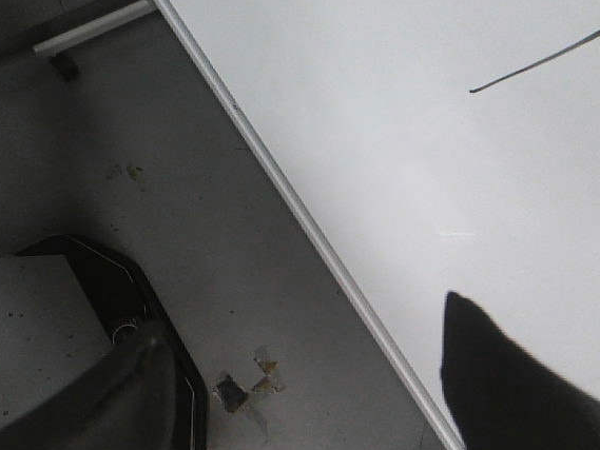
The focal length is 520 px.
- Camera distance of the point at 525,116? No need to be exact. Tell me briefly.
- I'd say 13 in.
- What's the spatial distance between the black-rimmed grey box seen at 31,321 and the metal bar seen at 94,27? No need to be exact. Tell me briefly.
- About 31 in apart.
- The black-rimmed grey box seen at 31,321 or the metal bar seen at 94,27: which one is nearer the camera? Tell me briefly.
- Looks like the black-rimmed grey box.
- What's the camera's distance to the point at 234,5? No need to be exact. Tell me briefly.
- Maybe 19 in.
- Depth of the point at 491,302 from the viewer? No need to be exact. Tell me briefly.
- Depth: 16 in.
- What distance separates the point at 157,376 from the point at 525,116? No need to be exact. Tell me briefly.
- Straight line: 12 in.
